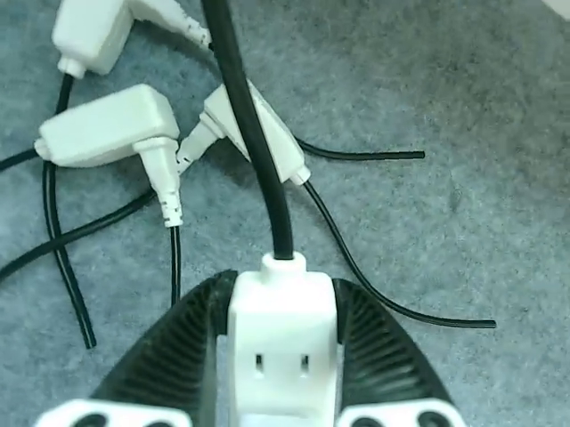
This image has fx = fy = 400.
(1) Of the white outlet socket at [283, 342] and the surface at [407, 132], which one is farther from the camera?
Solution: The surface at [407, 132]
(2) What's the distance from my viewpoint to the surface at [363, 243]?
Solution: ~21.2 cm
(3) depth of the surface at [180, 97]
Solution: ~20.4 cm
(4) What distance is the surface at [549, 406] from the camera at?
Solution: ~22.8 cm
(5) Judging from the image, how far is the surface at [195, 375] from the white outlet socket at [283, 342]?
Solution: ~3.0 cm
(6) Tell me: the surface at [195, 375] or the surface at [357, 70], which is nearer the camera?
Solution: The surface at [195, 375]
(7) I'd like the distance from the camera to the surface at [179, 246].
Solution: ~19.7 cm
